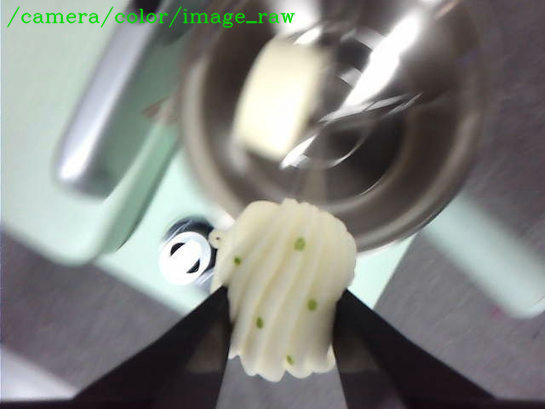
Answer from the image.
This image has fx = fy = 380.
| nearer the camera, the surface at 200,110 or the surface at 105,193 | the surface at 200,110 |
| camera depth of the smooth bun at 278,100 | 21 cm |
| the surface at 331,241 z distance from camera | 11 cm |
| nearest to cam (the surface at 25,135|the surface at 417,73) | the surface at 417,73 |
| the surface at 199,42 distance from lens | 19 cm |
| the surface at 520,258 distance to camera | 21 cm |
